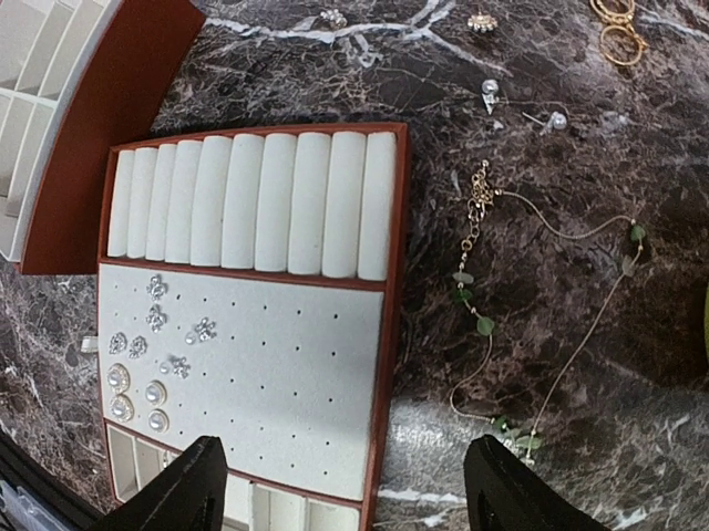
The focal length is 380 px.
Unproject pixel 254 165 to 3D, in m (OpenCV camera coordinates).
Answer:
(-0.037, -0.041, 0.148)

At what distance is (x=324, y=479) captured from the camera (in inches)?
5.46

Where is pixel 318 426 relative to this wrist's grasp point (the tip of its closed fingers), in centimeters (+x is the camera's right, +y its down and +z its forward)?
(-1.0, 1.1, 4.6)

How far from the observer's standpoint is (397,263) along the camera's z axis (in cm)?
13.6

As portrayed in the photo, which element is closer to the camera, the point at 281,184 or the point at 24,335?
the point at 281,184

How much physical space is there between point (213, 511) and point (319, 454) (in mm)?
60

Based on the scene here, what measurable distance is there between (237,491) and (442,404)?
10.2cm

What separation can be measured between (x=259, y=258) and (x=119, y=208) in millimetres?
90

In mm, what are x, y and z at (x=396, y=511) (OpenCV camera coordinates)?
(25, 116, 153)

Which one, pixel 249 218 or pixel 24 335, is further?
pixel 24 335

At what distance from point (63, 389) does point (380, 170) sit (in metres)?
0.27

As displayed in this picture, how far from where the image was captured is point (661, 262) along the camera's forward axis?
0.404ft

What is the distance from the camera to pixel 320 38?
165 millimetres

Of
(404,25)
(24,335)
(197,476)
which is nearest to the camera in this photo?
(197,476)

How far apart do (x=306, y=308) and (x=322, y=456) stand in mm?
61

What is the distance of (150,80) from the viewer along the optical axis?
0.17 metres

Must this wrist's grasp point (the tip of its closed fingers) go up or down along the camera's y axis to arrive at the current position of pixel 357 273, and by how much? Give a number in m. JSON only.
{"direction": "up", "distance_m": 0.049}

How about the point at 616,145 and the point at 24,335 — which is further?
the point at 24,335

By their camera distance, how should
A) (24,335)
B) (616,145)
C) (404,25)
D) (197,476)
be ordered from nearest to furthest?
(197,476) → (616,145) → (404,25) → (24,335)

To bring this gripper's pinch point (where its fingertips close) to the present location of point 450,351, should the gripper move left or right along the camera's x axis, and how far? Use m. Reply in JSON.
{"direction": "right", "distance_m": 0.043}

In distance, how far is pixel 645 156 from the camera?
0.12 metres

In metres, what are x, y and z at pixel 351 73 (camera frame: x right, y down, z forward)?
(0.004, -0.089, 0.161)

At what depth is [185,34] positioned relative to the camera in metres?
0.18

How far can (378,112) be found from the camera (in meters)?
0.16

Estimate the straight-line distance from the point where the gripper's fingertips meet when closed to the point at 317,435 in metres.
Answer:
0.05

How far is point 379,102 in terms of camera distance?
0.516 ft

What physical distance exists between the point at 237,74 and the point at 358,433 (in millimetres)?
181
